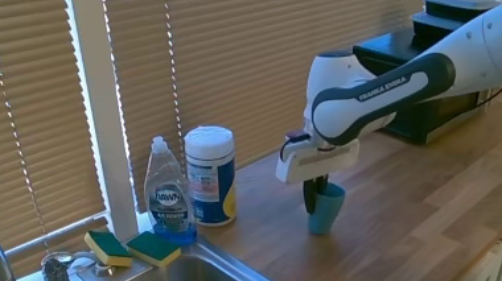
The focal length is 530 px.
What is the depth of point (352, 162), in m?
1.142
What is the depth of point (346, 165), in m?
1.136
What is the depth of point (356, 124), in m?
0.874
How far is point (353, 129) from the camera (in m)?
0.882
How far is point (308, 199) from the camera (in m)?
1.141
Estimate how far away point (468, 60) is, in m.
0.768
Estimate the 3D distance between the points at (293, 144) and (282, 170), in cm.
5.7
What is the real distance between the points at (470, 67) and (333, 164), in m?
0.390
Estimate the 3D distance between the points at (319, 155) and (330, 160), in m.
0.038
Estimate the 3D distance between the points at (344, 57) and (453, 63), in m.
0.236
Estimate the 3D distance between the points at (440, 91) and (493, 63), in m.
0.079
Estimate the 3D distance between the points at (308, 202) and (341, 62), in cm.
31.7
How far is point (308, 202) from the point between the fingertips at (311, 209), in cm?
2.4
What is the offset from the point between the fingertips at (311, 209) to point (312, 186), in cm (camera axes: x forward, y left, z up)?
-5.0, 0.3, 4.9
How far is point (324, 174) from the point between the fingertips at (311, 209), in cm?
8.9
